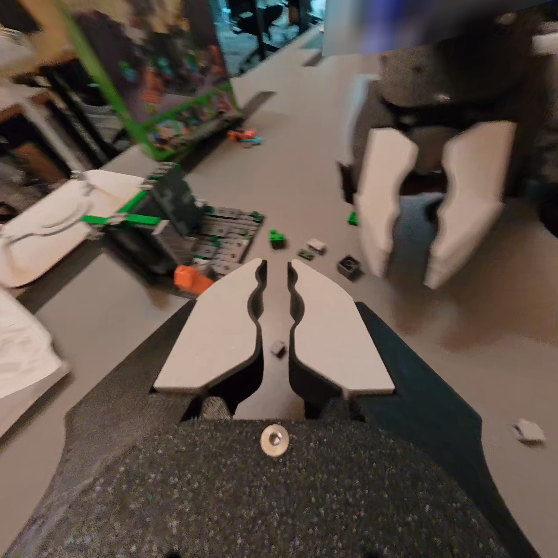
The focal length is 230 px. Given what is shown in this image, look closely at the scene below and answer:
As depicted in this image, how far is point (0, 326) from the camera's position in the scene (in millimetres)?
228

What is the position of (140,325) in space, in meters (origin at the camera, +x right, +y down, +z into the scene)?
(-0.133, 0.044, 0.225)

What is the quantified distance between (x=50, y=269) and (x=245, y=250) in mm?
251

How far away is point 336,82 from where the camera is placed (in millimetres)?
504

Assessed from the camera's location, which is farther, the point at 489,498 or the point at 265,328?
the point at 265,328

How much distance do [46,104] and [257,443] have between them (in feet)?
6.695

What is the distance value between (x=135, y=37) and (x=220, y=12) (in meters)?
6.370

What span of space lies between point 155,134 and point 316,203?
0.299 m

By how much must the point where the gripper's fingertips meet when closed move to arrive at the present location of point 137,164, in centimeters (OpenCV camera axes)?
(-25.3, -19.8, 27.8)

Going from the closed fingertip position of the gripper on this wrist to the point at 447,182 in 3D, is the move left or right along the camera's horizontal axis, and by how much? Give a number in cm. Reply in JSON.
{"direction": "right", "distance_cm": 10.0}

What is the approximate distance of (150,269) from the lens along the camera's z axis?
0.804ft

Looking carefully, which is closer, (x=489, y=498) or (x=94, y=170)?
(x=489, y=498)

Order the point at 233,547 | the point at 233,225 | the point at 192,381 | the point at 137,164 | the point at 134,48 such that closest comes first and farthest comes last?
1. the point at 233,547
2. the point at 192,381
3. the point at 233,225
4. the point at 134,48
5. the point at 137,164

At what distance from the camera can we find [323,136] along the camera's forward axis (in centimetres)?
38.0

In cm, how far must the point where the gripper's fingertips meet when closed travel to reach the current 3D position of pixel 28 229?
41.2

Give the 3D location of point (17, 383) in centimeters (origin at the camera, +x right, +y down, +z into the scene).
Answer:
(-20.9, 8.3, 18.7)

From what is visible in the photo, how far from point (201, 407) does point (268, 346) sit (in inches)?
5.33

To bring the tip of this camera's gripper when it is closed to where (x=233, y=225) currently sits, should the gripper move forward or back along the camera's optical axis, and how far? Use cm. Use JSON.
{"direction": "forward", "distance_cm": 13.6}

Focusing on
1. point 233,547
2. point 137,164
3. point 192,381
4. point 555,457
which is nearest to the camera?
point 233,547

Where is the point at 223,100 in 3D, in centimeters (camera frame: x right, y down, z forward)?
(-10.1, -32.5, 42.6)

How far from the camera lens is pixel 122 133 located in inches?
84.65

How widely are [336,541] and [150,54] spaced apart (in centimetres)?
50.4

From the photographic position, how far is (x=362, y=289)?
212 millimetres

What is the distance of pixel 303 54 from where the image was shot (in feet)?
2.224

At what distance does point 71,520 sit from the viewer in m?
0.038

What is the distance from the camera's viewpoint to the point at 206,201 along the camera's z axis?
0.324 m
